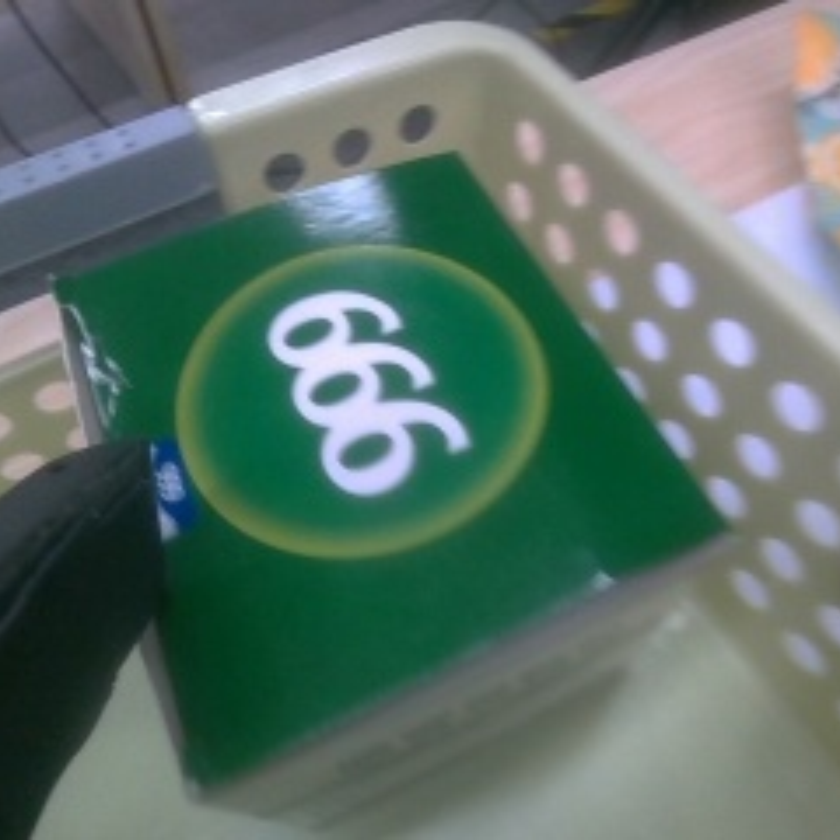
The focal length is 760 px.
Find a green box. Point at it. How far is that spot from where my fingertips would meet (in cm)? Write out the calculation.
Where the fingertips would meet: pixel (495, 470), depth ≈ 11.4 cm
Green box: pixel (432, 551), depth ≈ 9.9 cm
Forward = object depth - fingertip depth = 9.9 - 11.4 = -1.5 cm
Right of the fingertips ≈ -0.9 cm
Down from the fingertips ≈ 0.9 cm
Total distance = √(forward² + right² + down²) = √((-1.5)² + (-0.9)² + 0.9²) = 2.0 cm
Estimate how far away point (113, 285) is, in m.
0.125
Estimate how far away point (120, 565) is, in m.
0.078
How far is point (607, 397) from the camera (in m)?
0.112
